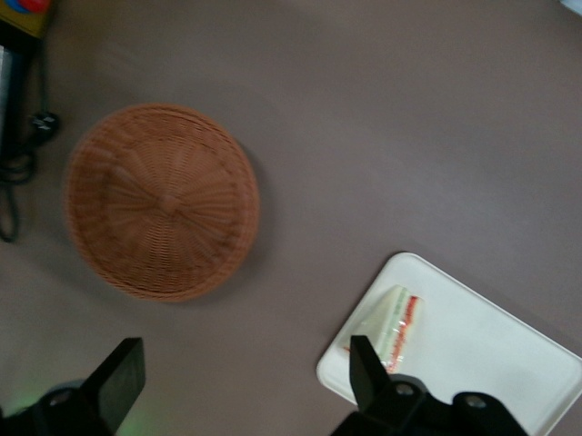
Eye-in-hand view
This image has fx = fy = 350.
| depth of the spot at pixel (x=306, y=352) | 0.590 m |
| the spot at pixel (x=552, y=381) depth value | 0.567 m |
| estimated depth of the spot at pixel (x=430, y=202) | 0.549 m |
